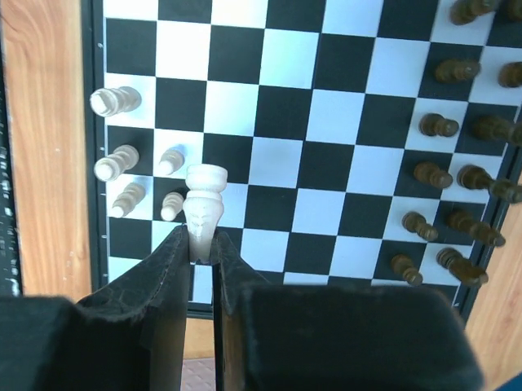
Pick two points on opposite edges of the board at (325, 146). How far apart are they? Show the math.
Real size ~ 30.6 cm
Edges: (94, 126), (521, 163)
Size in pixels = sqrt((521 - 94)**2 + (163 - 126)**2) = 429 px
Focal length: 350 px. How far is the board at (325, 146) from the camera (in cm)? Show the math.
Distance = focal length * real size / size in pixels = 350 * 30.6 / 429 = 25.0 cm
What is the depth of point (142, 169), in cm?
26.1
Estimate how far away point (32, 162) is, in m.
0.285
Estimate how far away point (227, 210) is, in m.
0.268
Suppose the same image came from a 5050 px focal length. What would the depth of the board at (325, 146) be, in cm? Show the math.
Distance = focal length * real size / size in pixels = 5050 * 30.6 / 429 = 360.2 cm
